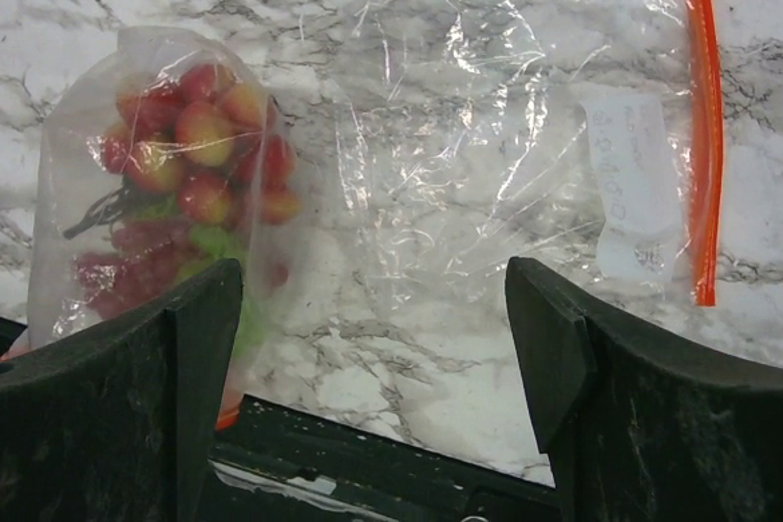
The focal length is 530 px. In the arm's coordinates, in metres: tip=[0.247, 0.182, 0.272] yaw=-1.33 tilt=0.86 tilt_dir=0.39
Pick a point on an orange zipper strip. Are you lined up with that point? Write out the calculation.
Orange zipper strip: pixel (708, 141)
Going straight down, the gripper lands at: (440, 214)
Gap right in the picture ≈ 0.189 m
Gap up in the picture ≈ 0.052 m
Picture right, in the arm's axes = (cos(yaw), sin(yaw)) = (cos(-1.33), sin(-1.33)) = (0.238, -0.971)
Picture up, in the arm's axes = (-sin(yaw), cos(yaw)) = (0.971, 0.238)
Move = gap right × picture right + gap up × picture up = 0.189 × (0.238, -0.971) + 0.052 × (0.971, 0.238) = (0.095, -0.171) m
Goal = tip + move = (0.247, 0.182) + (0.095, -0.171) = (0.342, 0.011) m
Distance to move = √(0.095² + (-0.171)²) = 0.196 m
Lined up (within 0.02 m)? 0.196 ≥ 0.02, so no
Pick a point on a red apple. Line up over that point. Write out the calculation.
Red apple: pixel (202, 130)
Going straight down, the gripper lands at: (440, 214)
Gap right in the picture ≈ -0.133 m
Gap up in the picture ≈ 0.056 m
Picture right, in the arm's axes = (cos(yaw), sin(yaw)) = (cos(-1.33), sin(-1.33)) = (0.238, -0.971)
Picture up, in the arm's axes = (-sin(yaw), cos(yaw)) = (0.971, 0.238)
Move = gap right × picture right + gap up × picture up = -0.133 × (0.238, -0.971) + 0.056 × (0.971, 0.238) = (0.023, 0.142) m
Goal = tip + move = (0.247, 0.182) + (0.023, 0.142) = (0.270, 0.324) m
Distance to move = √(0.023² + 0.142²) = 0.144 m
Lined up before moving (within 0.02 m)? 0.144 ≥ 0.02, so no
